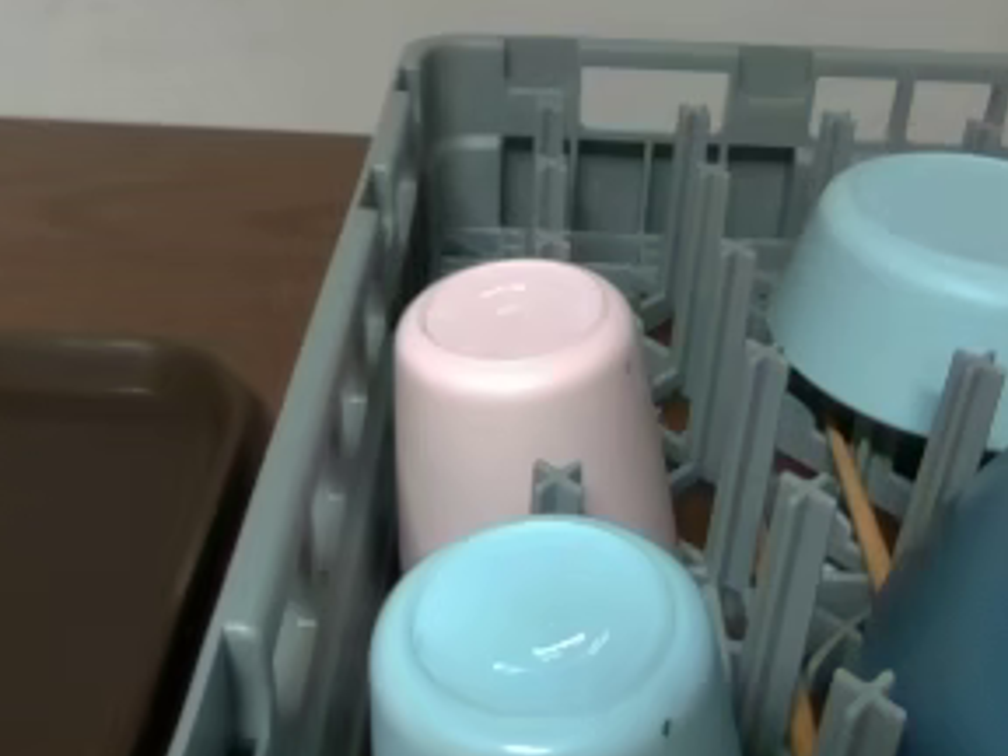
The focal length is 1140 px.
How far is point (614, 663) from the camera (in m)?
0.177
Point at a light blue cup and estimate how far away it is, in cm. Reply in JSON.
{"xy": [554, 736], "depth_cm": 16.7}
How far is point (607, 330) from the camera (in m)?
0.262
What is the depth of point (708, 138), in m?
0.467
